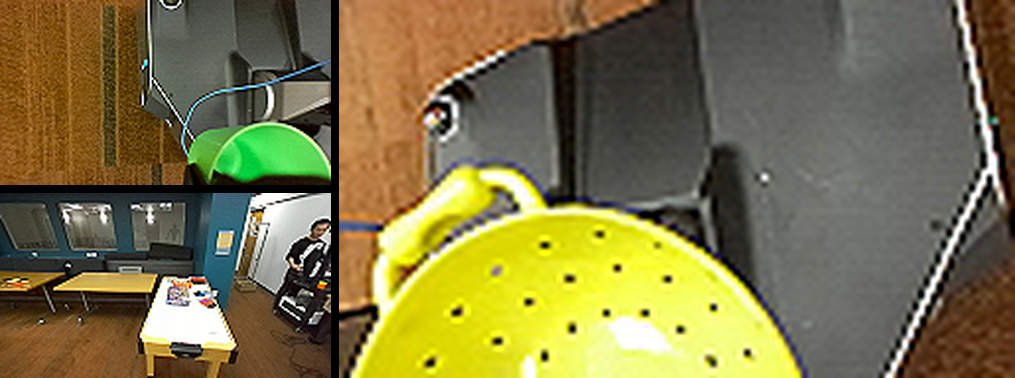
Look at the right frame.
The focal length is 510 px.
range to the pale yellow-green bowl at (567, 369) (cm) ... 14.5
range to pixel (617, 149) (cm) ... 56.7
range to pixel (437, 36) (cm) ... 107.5
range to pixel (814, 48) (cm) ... 41.5
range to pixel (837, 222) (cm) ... 39.1
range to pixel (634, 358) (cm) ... 14.4
